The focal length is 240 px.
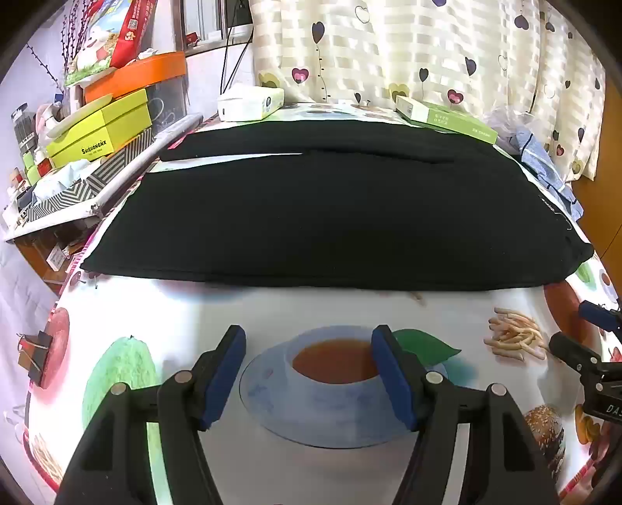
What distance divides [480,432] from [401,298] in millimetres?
96

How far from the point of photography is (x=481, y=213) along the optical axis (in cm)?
18.8

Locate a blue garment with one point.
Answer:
[548, 171]

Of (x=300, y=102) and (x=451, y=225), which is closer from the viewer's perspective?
(x=451, y=225)

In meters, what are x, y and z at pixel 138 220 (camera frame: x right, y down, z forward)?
(-0.161, -0.046, 0.184)

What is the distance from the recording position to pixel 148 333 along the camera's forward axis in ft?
0.40

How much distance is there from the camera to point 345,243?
6.29 inches

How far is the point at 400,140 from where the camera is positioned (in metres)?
0.28

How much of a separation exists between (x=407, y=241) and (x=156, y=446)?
0.20 metres

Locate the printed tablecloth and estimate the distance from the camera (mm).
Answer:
(272, 303), 137 mm

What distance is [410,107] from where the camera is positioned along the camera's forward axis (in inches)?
15.39

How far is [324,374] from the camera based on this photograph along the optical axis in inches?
4.35

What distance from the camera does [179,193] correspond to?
207 mm

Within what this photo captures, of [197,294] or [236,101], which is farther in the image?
[236,101]

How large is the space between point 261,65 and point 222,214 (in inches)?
18.57

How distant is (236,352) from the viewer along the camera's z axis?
0.332ft

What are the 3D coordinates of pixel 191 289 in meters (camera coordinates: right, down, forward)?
(-0.075, 0.014, 0.143)

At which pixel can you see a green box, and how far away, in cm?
(447, 119), 37.7 cm

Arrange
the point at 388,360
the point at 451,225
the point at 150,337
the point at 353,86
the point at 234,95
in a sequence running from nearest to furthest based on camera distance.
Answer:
1. the point at 388,360
2. the point at 150,337
3. the point at 451,225
4. the point at 234,95
5. the point at 353,86

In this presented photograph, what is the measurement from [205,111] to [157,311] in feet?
2.24

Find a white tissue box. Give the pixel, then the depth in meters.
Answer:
(249, 103), 0.357 meters
